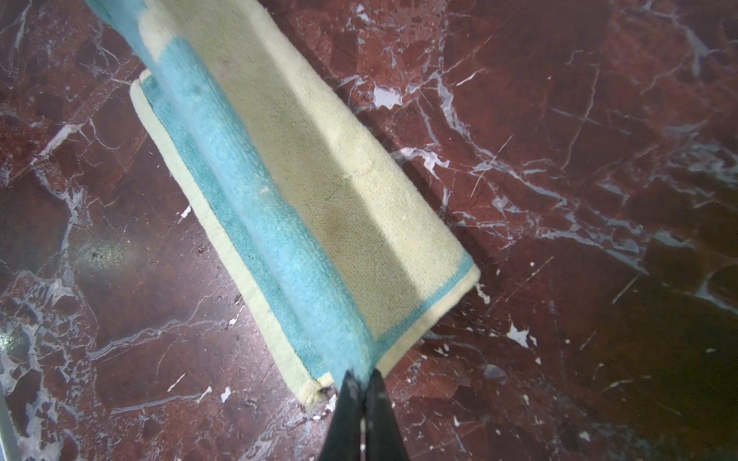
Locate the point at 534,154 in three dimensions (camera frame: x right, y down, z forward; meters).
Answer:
(0.105, -0.043, 0.155)

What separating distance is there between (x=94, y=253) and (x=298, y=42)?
0.21 m

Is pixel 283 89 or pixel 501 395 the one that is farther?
pixel 283 89

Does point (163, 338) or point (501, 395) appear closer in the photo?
point (501, 395)

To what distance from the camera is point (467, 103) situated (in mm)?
166

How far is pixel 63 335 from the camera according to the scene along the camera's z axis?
0.612ft

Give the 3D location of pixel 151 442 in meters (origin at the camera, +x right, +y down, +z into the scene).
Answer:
(-0.132, 0.125, 0.165)

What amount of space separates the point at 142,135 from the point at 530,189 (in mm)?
278

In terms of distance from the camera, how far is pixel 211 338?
169mm

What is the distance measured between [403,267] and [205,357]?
13.8 cm

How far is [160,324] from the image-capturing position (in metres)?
0.18

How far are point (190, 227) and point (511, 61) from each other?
0.780 ft

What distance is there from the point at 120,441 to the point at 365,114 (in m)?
0.26

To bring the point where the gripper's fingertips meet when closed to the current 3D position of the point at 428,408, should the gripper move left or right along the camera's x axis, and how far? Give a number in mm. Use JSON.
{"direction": "right", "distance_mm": 39}

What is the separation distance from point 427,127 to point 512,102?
2.08 inches

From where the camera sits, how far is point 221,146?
0.374ft

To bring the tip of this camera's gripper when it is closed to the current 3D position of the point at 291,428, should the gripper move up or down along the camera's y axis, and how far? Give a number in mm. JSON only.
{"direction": "down", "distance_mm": 58}

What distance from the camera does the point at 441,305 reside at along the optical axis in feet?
0.44

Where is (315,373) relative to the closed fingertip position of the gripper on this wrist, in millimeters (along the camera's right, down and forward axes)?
(-24, 27, 57)

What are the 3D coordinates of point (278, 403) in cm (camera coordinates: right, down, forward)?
(-4.8, 9.7, 15.6)

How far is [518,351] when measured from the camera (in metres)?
0.14

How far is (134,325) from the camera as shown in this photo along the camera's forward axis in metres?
0.18

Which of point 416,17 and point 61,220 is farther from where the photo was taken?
point 61,220

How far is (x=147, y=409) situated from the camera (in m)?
0.17

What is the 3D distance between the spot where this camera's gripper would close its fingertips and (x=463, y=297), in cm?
8.3

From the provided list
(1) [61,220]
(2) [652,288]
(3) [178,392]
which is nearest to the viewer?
(2) [652,288]

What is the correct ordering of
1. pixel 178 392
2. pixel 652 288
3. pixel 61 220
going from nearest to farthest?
pixel 652 288, pixel 178 392, pixel 61 220
